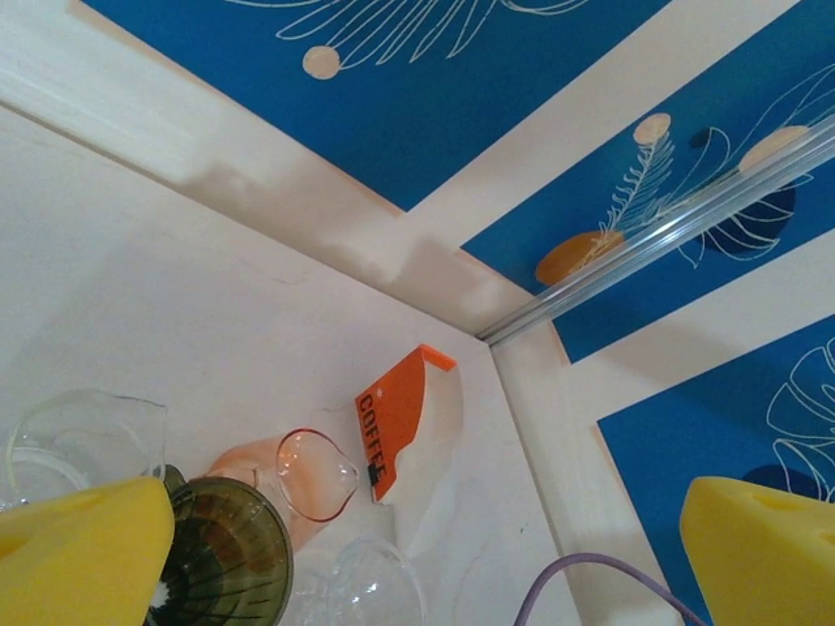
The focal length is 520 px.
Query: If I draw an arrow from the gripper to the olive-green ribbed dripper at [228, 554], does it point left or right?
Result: Left.
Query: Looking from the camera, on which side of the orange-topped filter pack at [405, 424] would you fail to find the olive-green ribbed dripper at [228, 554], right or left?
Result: Right.
